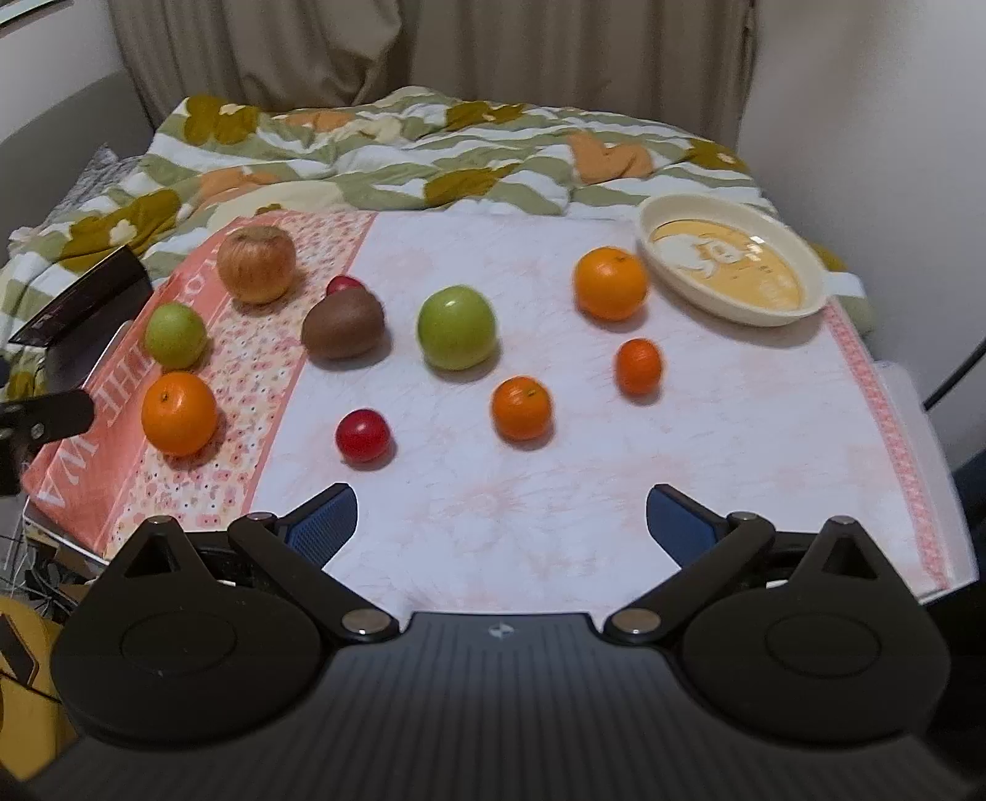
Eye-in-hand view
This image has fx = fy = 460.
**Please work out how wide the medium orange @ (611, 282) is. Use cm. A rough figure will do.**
6

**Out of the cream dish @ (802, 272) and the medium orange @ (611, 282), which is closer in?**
medium orange

